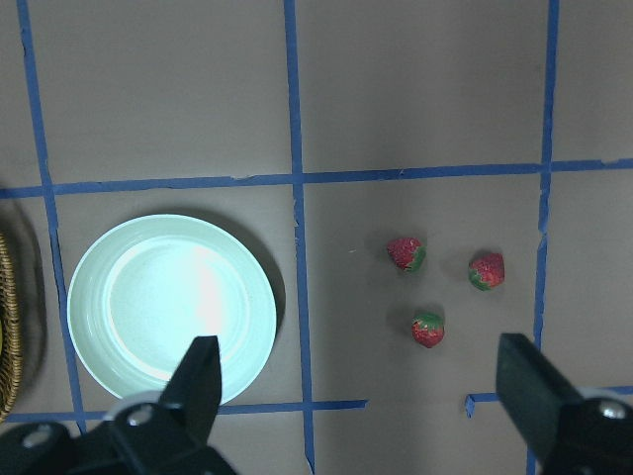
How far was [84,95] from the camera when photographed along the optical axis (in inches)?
16.59

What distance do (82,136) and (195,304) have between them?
189 mm

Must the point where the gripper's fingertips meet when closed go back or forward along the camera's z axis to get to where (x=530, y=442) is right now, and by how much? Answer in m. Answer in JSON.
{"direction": "back", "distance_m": 0.036}

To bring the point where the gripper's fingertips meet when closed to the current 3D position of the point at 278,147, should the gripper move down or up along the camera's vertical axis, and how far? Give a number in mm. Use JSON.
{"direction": "up", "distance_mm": 121}

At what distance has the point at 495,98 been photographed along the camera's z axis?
1.409 ft

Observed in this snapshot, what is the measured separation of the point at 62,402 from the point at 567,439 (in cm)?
51.4

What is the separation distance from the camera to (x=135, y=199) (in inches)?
17.31

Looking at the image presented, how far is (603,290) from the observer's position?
1.533ft

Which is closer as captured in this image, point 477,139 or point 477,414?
point 477,139

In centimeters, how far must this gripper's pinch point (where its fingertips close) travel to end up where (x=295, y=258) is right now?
29.7

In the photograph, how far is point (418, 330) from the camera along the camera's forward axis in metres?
0.45

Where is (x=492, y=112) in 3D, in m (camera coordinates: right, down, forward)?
(0.156, -0.115, 0.432)

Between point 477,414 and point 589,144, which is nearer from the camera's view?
point 589,144

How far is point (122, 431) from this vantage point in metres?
0.10

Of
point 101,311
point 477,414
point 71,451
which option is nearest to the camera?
point 71,451

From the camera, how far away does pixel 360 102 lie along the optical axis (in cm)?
42.8

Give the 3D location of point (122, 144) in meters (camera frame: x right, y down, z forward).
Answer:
(-0.188, -0.084, 0.430)

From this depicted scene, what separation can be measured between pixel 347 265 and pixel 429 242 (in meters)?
0.08

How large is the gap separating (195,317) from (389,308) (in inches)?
7.59

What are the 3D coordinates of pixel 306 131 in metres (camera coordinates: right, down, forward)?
(-0.017, -0.097, 0.431)

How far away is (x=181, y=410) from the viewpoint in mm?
110

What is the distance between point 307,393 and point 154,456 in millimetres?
411

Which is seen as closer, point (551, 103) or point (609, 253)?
point (551, 103)

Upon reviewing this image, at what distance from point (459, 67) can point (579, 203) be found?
0.18 metres

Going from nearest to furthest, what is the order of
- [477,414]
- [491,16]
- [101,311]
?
[491,16] → [101,311] → [477,414]

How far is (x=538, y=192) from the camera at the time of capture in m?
0.45

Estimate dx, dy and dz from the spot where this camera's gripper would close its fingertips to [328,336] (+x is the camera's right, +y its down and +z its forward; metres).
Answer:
(-0.007, 0.064, 0.310)
